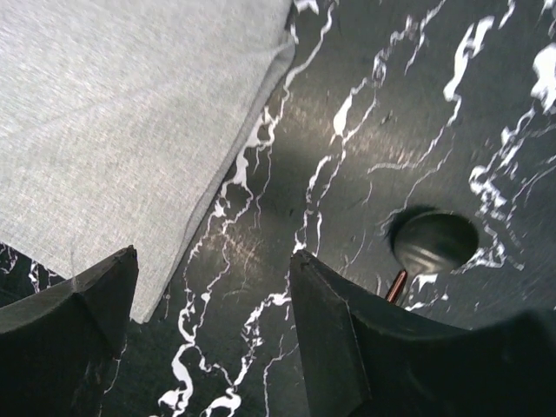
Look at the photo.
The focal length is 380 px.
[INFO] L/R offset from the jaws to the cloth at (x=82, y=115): left 4.0in
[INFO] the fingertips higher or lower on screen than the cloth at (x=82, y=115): lower
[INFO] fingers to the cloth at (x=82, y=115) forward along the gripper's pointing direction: 6.2in
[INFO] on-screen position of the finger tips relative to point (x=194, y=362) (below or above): above
